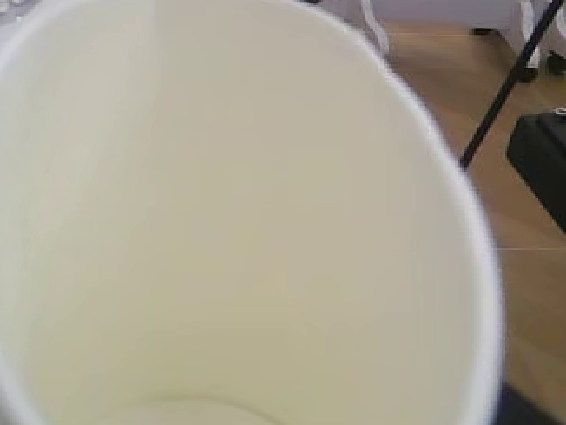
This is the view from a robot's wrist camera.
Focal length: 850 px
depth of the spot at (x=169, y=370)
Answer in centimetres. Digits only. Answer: 14.2
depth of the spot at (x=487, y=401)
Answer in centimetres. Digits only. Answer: 8.9
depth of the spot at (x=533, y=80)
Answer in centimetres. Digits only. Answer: 199.3
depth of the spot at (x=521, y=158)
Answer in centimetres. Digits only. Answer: 43.2
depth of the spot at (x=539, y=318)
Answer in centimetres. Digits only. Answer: 140.1
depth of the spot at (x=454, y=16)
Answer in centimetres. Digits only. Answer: 200.8
